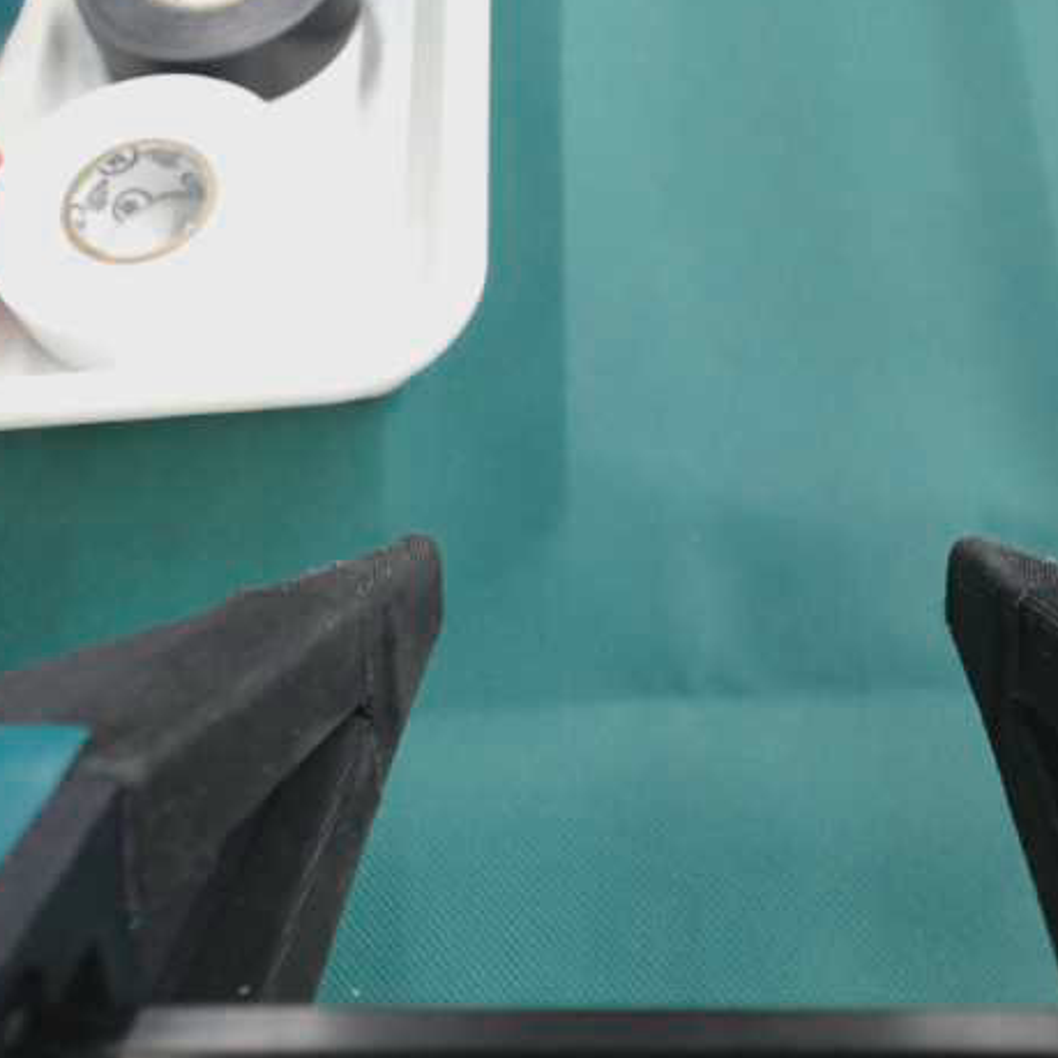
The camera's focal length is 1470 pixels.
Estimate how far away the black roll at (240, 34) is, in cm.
36.2
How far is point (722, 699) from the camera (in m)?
0.294
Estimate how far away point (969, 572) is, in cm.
15.6
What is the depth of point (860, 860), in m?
0.277
